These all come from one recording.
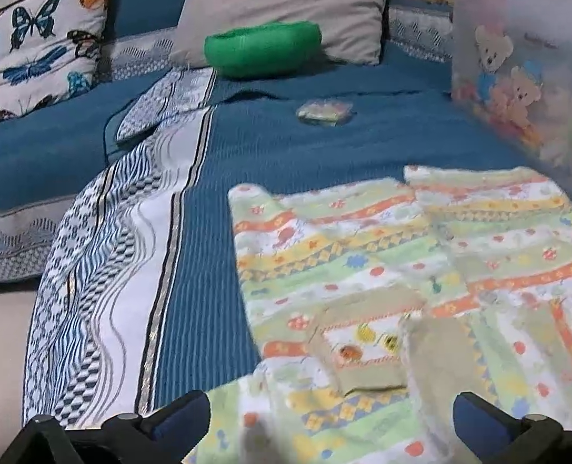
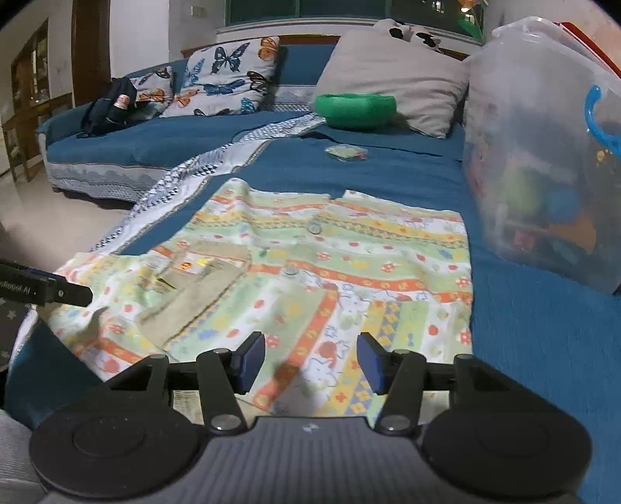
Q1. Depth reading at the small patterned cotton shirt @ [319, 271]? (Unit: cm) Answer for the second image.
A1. 25.2

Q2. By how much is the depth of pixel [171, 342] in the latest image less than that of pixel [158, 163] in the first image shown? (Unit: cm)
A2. 24.8

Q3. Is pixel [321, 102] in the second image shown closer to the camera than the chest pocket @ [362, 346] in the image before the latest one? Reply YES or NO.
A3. NO.

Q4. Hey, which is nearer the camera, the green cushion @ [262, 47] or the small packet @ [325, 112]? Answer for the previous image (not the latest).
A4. small packet

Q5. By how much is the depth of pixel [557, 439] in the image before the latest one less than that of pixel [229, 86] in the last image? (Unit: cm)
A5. 110.4

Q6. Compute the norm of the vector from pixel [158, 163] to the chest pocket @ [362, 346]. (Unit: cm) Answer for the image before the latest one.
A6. 32.0

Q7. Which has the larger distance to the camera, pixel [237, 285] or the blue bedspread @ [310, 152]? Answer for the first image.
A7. blue bedspread @ [310, 152]

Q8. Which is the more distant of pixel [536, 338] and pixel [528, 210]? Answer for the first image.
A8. pixel [528, 210]

